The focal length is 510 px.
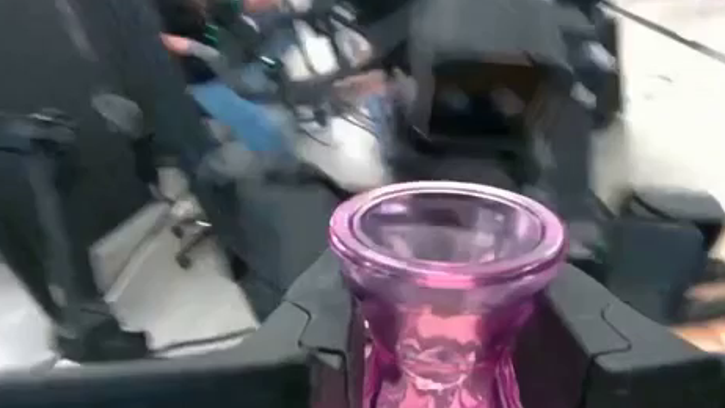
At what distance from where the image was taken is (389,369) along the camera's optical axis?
0.081 metres

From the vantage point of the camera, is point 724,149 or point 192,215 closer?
point 724,149

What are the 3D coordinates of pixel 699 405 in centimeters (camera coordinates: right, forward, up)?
(2.8, 4.2, -1.7)

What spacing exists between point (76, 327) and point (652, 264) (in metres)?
0.702

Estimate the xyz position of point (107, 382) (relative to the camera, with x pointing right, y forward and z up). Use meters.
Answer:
(-0.018, 0.037, -0.012)

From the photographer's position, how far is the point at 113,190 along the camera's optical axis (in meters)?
2.984

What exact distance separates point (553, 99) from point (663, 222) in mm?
56

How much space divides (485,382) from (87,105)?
3224 millimetres

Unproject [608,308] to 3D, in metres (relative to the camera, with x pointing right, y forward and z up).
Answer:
(0.035, 0.072, -0.015)

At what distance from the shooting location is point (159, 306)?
243.5 cm

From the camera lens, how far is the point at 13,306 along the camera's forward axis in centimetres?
285.7

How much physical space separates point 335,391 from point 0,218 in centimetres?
254.7

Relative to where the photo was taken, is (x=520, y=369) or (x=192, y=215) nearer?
(x=520, y=369)

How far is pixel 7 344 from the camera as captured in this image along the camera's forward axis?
2.555 m

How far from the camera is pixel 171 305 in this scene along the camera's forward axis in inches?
95.24

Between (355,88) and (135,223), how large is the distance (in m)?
2.012

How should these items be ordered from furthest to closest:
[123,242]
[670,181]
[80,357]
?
[123,242], [670,181], [80,357]

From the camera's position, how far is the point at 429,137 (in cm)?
19.8

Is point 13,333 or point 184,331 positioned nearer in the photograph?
point 184,331

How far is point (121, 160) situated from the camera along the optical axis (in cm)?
296.2

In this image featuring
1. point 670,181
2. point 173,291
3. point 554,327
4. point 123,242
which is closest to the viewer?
point 554,327

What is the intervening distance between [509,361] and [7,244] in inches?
102.00

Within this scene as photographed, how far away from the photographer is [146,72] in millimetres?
480
